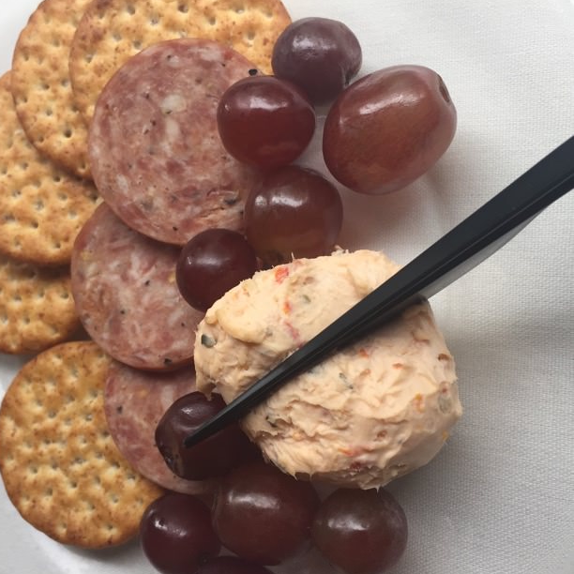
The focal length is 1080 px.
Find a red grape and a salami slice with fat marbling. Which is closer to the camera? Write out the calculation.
Red grape: at (388, 128), depth ≈ 23.6 cm
Salami slice with fat marbling: at (171, 142), depth ≈ 26.2 cm
Comparison: 23.6 < 26.2
Closer: red grape
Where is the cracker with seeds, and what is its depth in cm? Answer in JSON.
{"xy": [68, 451], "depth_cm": 27.9}
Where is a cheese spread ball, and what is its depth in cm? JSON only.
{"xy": [344, 389], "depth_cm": 22.0}
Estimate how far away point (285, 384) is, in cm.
22.5
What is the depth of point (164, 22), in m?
0.27
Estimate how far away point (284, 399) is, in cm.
22.5
